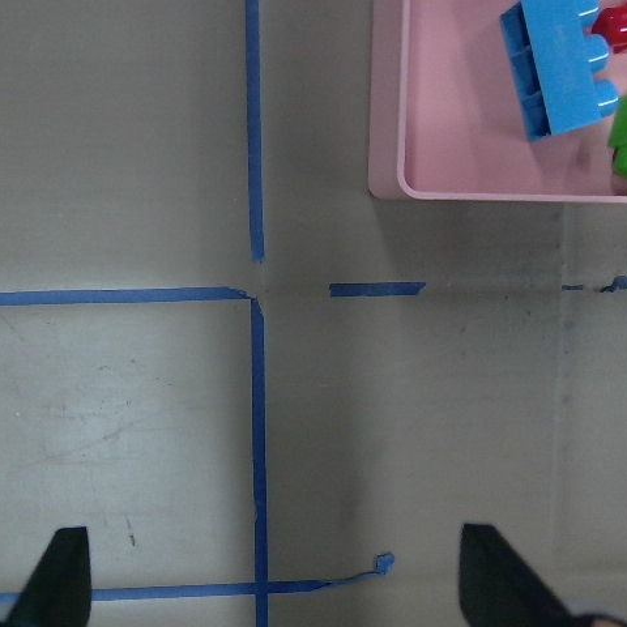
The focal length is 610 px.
> The blue block is the target. How far do I shift sideways and vertically to align, in inches? Digits only. Positive means right and up.
8, 8
> Please report the distance between the lens and the blue block. Give it in inches. Digits only.
16
